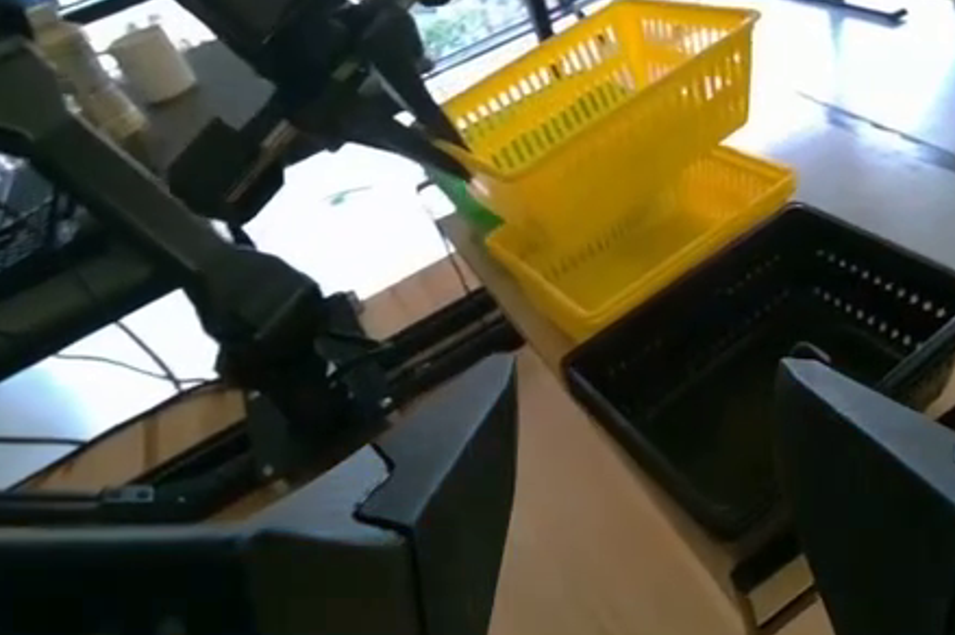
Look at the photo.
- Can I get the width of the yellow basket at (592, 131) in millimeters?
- 165mm.
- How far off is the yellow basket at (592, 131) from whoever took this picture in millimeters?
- 346mm.
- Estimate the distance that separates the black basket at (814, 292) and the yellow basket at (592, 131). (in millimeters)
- 150mm.
